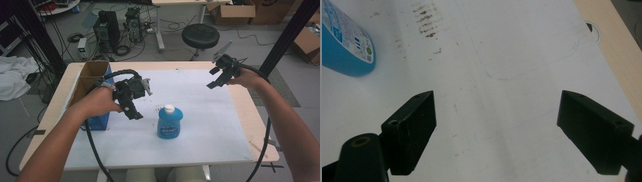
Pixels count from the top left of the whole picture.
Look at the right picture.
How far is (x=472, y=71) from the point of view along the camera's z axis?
0.868 feet

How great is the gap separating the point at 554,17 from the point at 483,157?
264mm

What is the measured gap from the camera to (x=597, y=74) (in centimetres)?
27.1

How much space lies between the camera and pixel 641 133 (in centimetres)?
25.4

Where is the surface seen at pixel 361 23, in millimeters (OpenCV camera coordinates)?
(-203, -114, 275)

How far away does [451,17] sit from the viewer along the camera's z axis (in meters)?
0.28

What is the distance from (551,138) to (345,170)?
25.2 cm

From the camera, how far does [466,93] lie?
25.7cm

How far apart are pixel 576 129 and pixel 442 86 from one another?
207 millimetres

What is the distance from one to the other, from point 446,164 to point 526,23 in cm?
26.3

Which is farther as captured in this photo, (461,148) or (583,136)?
(461,148)

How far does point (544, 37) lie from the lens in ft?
0.92

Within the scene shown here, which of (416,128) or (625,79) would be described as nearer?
(416,128)

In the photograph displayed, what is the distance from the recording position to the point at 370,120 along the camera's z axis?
244 mm

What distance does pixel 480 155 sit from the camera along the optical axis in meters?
0.24

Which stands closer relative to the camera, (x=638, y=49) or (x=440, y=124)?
(x=440, y=124)

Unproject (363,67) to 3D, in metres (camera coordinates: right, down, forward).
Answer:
(-0.172, -0.034, 0.237)

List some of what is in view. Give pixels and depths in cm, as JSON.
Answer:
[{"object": "bottle", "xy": [344, 41], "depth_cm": 19.9}]
